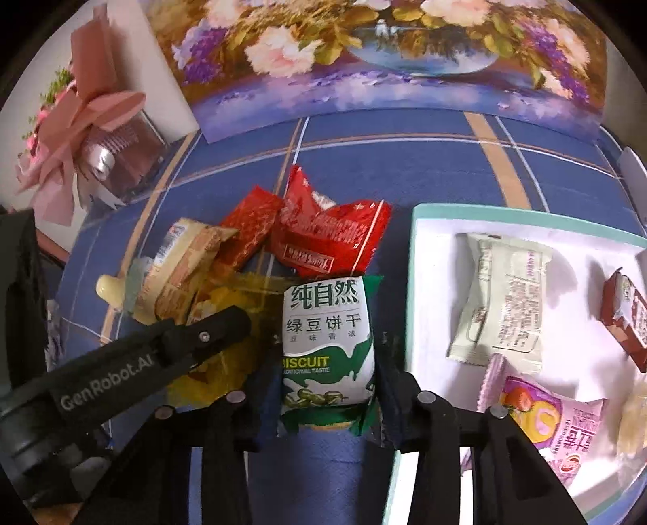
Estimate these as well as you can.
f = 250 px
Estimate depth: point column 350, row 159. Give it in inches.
Approximately 8.3 in

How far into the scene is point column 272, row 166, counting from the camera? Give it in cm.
Approximately 23.4 cm

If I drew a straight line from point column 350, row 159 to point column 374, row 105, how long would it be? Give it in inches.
Approximately 4.0 in

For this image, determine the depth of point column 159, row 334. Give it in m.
Approximately 0.063 m

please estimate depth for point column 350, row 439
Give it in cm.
Approximately 12.8 cm

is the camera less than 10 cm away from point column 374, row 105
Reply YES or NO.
NO

